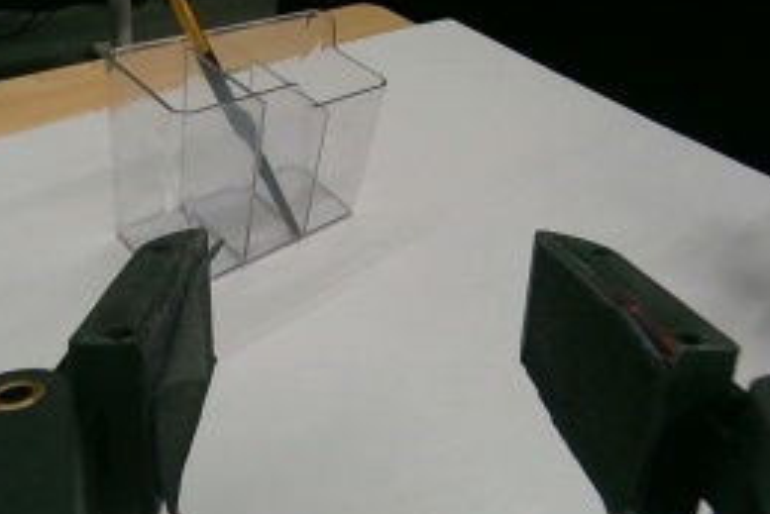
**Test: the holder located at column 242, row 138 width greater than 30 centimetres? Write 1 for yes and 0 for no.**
0

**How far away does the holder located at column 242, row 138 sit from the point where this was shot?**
27.6 centimetres or so.

